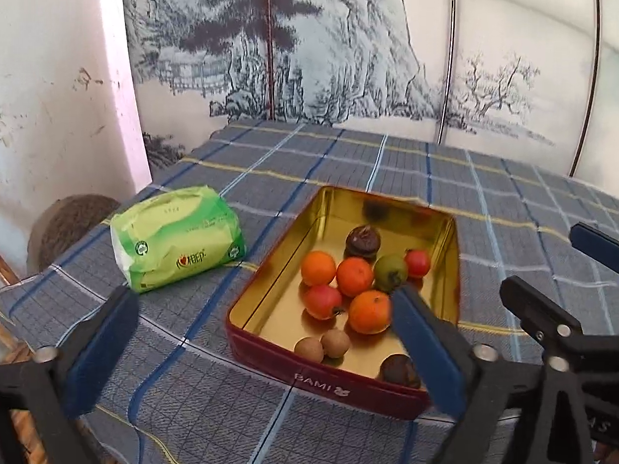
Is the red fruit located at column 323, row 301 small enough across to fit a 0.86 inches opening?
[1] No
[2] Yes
1
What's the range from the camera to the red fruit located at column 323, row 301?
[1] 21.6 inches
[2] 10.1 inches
2
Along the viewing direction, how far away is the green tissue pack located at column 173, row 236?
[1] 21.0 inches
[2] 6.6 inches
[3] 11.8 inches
3
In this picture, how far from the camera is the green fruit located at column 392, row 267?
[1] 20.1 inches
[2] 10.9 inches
2
